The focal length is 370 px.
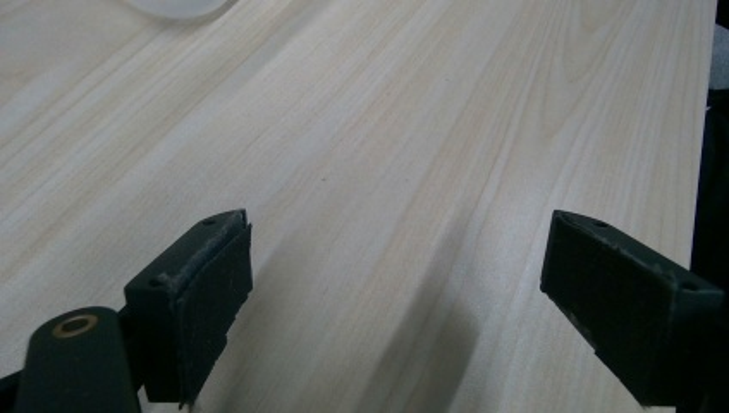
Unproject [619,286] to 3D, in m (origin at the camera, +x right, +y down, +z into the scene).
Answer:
(0.050, 0.016, 0.072)

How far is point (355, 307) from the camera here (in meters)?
0.115

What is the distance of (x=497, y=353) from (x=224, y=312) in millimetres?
85

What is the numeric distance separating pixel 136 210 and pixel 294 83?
2.84 inches

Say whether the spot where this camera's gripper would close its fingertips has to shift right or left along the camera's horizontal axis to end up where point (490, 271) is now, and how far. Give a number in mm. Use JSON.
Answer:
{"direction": "right", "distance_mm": 34}

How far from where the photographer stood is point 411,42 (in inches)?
6.56

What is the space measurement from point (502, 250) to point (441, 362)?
45 millimetres

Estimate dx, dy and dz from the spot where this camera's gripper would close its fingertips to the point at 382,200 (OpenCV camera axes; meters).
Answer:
(-0.003, -0.010, 0.018)

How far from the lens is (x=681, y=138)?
0.174 meters

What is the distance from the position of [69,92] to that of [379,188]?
11.1 cm

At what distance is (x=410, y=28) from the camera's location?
0.170 meters

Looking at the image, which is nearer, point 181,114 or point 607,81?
point 181,114

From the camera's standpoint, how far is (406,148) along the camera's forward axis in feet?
0.468

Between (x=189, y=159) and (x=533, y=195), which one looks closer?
(x=189, y=159)

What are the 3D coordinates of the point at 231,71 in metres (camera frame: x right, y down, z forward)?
(-0.051, -0.052, 0.142)

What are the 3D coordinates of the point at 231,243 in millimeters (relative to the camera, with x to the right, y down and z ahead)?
(-29, 8, 80)

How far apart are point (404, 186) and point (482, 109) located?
5.4 cm

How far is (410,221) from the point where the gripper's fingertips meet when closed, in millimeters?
18

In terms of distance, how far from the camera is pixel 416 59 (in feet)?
0.533

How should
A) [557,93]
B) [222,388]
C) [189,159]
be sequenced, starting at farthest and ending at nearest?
[557,93], [189,159], [222,388]

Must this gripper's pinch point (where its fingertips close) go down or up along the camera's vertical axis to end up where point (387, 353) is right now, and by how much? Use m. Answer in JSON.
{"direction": "down", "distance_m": 0.037}

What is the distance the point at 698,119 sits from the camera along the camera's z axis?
0.596 ft

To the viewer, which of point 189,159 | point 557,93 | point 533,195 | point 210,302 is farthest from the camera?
point 557,93

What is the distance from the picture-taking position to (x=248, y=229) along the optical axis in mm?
89

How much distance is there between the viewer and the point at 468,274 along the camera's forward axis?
0.415 feet
